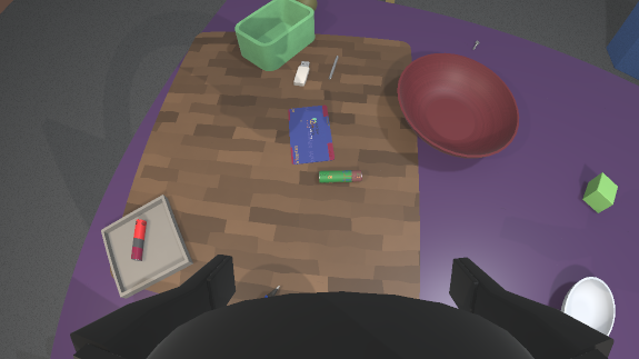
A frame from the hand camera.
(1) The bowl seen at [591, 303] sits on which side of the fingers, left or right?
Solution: right
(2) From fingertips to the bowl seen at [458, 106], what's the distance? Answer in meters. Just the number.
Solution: 0.395
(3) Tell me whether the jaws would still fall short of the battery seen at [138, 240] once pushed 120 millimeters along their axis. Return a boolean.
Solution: true
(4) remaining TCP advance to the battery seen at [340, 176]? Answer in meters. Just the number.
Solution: 0.269
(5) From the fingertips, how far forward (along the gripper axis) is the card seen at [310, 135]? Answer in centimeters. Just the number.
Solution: 31.3
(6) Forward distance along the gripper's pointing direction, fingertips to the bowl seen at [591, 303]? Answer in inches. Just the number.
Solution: 7.3
